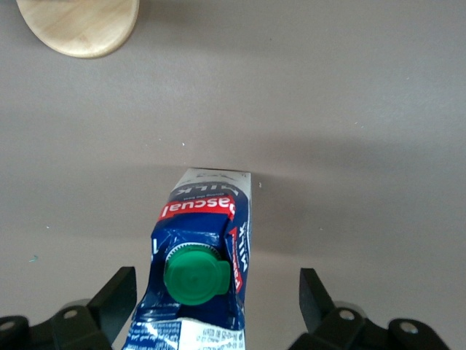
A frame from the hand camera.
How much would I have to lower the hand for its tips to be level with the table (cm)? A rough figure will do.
Roughly 18 cm
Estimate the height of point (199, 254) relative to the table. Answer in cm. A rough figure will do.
Roughly 19 cm
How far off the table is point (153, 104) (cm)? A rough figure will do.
Roughly 0 cm
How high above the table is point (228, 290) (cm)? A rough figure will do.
Roughly 19 cm
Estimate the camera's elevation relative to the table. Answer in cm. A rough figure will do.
Roughly 33 cm
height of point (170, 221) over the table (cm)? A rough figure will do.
Roughly 18 cm
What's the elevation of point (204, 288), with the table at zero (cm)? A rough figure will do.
Roughly 20 cm
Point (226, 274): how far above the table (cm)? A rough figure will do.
Roughly 19 cm
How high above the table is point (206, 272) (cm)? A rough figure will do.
Roughly 19 cm
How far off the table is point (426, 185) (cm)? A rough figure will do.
Roughly 0 cm
